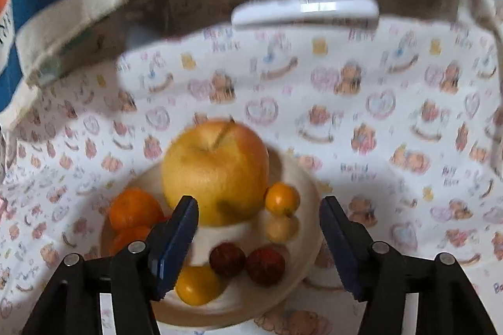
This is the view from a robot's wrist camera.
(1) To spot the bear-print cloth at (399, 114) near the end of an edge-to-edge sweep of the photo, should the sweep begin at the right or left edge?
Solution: Left.
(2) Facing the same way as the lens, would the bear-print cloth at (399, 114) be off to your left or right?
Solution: Right.
